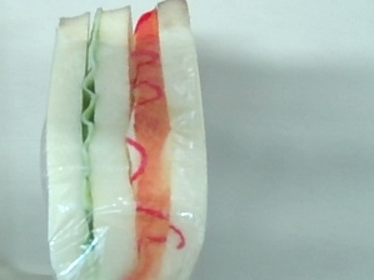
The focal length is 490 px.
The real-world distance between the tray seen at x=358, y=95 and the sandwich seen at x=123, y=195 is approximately 21 centimeters.
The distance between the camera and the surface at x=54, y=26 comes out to 27 centimeters.
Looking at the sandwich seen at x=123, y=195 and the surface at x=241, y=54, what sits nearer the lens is the sandwich seen at x=123, y=195.
